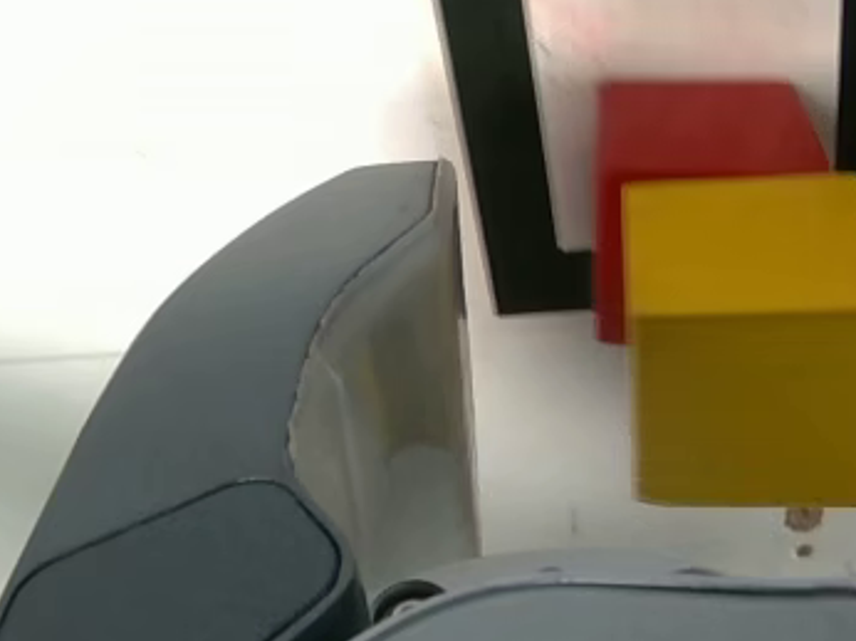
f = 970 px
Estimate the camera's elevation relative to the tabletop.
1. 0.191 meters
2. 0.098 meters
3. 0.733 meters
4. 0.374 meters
1
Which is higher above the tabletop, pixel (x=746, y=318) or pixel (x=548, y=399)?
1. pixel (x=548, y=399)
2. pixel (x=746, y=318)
2
